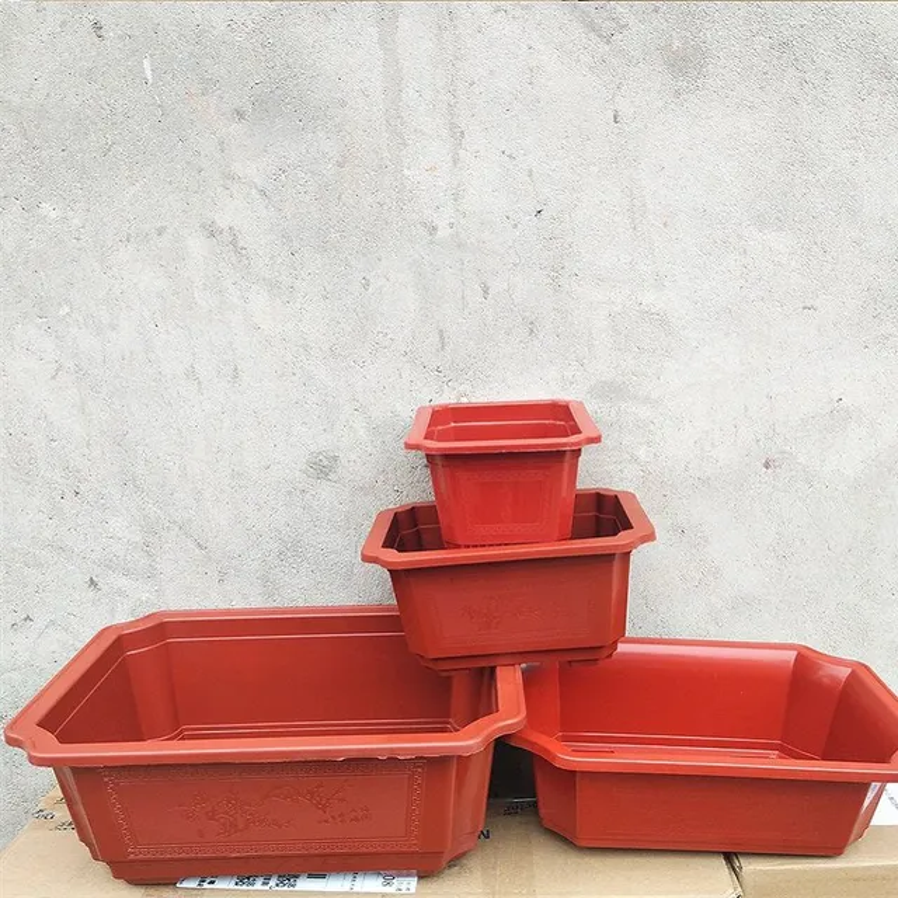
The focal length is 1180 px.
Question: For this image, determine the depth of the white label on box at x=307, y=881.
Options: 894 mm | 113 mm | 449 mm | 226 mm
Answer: 894 mm

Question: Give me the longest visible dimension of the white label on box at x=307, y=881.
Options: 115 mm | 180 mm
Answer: 180 mm

